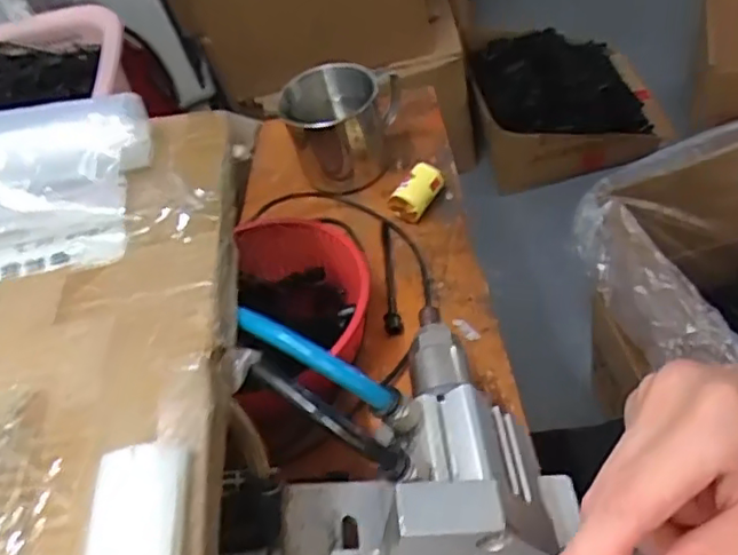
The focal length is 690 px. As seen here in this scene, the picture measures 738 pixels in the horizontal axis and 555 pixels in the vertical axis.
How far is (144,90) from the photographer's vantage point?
178.3 centimetres

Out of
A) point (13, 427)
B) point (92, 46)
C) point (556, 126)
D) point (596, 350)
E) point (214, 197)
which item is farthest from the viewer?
point (556, 126)

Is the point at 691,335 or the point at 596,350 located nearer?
the point at 691,335

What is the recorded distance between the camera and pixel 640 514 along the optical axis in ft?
0.640

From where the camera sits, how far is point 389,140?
546 millimetres

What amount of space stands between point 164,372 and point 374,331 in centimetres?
19.8

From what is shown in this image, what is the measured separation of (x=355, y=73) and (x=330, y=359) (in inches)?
12.10

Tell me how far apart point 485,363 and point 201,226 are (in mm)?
178

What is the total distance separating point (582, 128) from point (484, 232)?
1.112 feet

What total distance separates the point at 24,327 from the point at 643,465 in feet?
0.778

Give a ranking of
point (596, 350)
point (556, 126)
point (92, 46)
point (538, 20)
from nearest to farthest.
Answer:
point (92, 46)
point (596, 350)
point (556, 126)
point (538, 20)

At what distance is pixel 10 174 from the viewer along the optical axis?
1.052 ft

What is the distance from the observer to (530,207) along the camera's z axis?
1625 mm

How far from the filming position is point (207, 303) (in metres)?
0.276

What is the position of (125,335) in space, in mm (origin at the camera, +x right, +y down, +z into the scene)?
(-93, 22, 273)

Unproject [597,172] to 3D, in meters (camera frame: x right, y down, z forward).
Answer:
(0.527, -0.243, 1.571)

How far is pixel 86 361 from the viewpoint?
0.876 ft

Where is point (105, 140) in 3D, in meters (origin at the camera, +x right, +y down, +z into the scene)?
(-0.120, -0.063, 0.329)

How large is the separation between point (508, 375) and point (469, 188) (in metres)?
1.227

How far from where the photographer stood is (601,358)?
38.11 inches

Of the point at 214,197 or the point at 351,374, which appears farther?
the point at 214,197

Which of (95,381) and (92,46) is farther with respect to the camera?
(92,46)

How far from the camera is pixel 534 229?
5.625 ft
